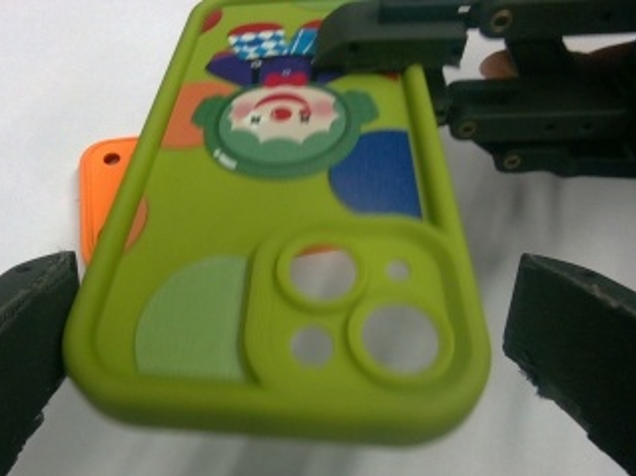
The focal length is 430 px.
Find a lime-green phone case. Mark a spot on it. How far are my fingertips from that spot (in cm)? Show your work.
Where the fingertips would meet: pixel (292, 268), depth ≈ 11.4 cm
Lime-green phone case: pixel (286, 188), depth ≈ 10.4 cm
Ahead = object depth - fingertip depth = 10.4 - 11.4 = -1.0 cm
Right of the fingertips ≈ -0.2 cm
Down from the fingertips ≈ -2.0 cm
Straight-line distance = sqrt(ahead^2 + right^2 + down^2) = sqrt((-1.0)^2 + (-0.2)^2 + (-2.0)^2) = 2.2 cm
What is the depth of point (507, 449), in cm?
15.7
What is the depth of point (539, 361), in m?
0.081
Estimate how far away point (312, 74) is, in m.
0.129
